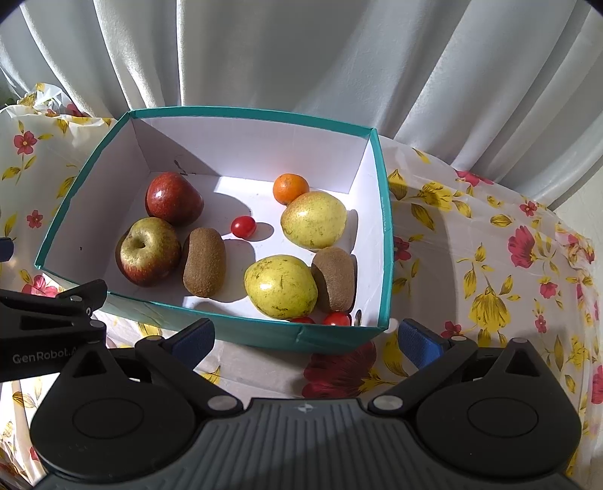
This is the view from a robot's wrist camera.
Q1. I'd like the distance from the camera to pixel (x=446, y=192). Measure in meters.
A1. around 0.369m

Q2. Can you tell me whether pixel (x=367, y=198) or pixel (x=134, y=355) is closer to the camera?
A2. pixel (x=134, y=355)

Q3. Can you see whether pixel (x=227, y=257) or pixel (x=284, y=337) is farther from the camera?
A3. pixel (x=227, y=257)

Q4. Which is nearest the camera out of pixel (x=381, y=285) and pixel (x=358, y=216)?
A4. pixel (x=381, y=285)

Q5. distance from pixel (x=381, y=285) to pixel (x=358, y=216) (meters)?
A5. around 0.124m

Q6. Could you tell me how far apart pixel (x=446, y=192) and pixel (x=367, y=198) really are (meters)?
A6. around 0.176m

